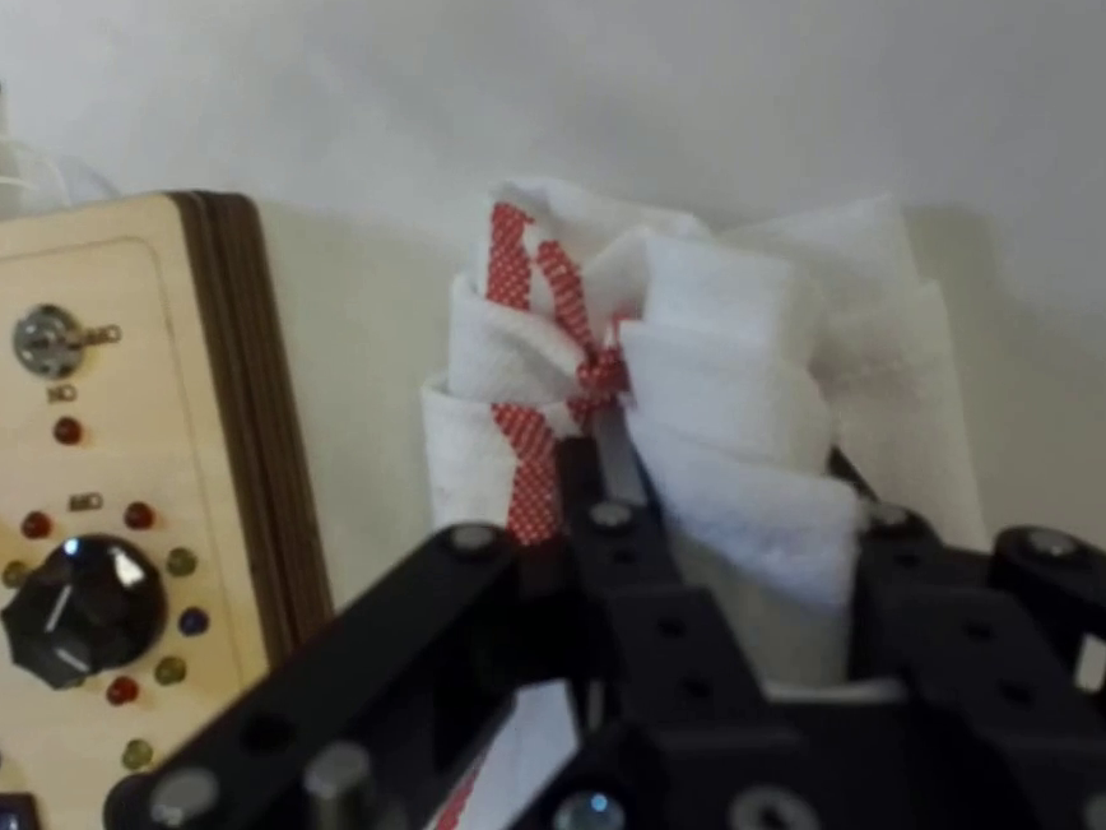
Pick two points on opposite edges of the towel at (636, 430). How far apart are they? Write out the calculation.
Real size ≈ 9.4 cm
Opposite edges: (425, 420), (968, 448)
Apparent size = sqrt((968 - 425)^2 + (448 - 420)^2) = 544 px
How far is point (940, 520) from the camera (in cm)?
16.2
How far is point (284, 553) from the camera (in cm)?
19.0
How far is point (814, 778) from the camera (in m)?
0.07
